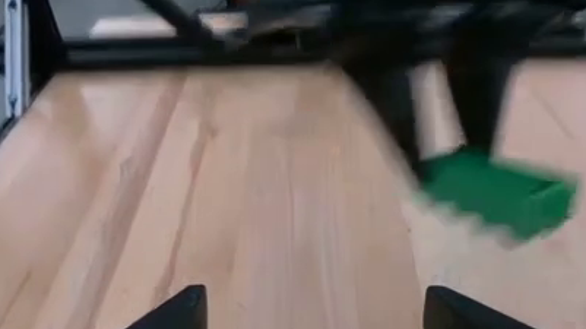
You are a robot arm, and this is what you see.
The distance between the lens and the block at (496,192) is 0.227 m.
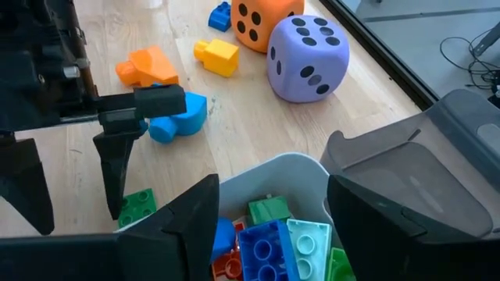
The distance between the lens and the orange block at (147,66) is 0.290 m.
